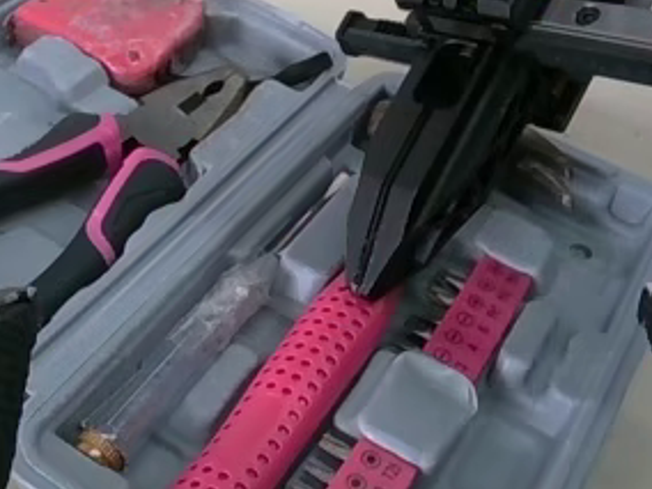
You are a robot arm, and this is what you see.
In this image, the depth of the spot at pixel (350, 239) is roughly 25 centimeters.
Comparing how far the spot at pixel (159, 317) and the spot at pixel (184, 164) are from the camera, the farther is the spot at pixel (184, 164).
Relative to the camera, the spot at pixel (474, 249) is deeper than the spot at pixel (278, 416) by 5 centimeters.
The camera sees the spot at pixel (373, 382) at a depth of 23 centimeters.
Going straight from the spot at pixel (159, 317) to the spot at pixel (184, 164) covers 7 centimeters.
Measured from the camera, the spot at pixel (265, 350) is 24 centimeters away.
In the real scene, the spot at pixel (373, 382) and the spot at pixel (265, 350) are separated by 3 centimeters, point to point.
